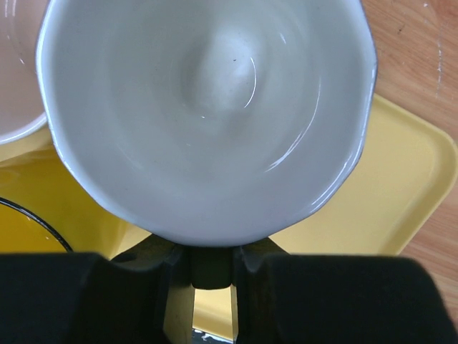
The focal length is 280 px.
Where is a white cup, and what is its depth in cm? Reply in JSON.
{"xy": [207, 114], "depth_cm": 12.3}
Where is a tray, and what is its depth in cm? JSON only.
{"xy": [401, 179], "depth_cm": 19.7}
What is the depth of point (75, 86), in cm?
8.3
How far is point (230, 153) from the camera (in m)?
0.11
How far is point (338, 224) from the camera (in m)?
0.21
